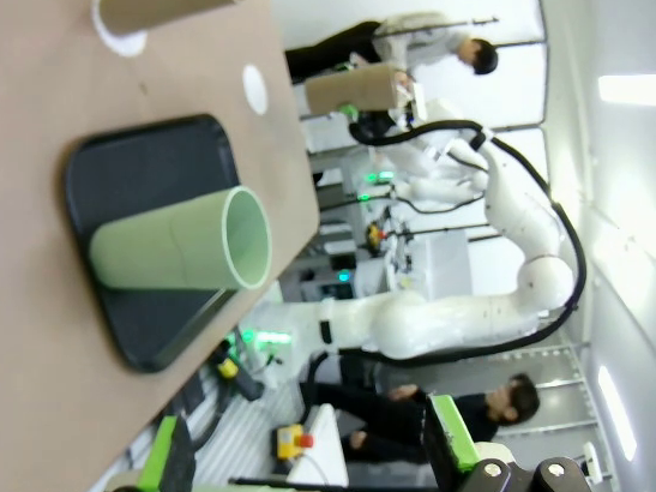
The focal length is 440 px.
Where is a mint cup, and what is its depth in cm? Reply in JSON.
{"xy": [204, 243], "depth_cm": 33.2}
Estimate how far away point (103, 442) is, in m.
0.387
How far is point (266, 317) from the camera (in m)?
1.024
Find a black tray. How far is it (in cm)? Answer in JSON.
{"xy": [124, 173], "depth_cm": 45.3}
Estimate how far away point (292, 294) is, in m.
3.153
